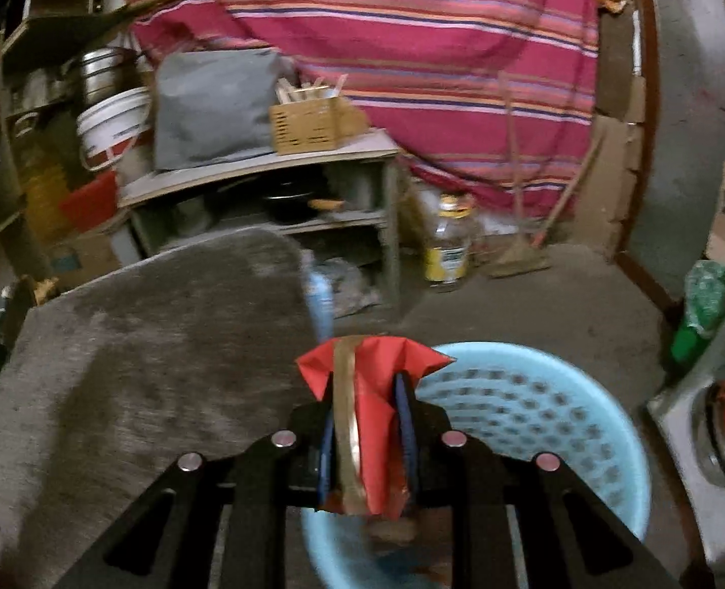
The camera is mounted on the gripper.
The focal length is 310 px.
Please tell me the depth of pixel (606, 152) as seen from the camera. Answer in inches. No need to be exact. Looks like 40 in.
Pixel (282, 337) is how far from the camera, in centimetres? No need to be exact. About 30 cm.
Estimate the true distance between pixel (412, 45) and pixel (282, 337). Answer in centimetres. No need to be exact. It's about 105 cm.
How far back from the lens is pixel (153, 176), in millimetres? Estimated at 840 mm.
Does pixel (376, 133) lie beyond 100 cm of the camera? no
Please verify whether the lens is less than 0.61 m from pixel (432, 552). yes
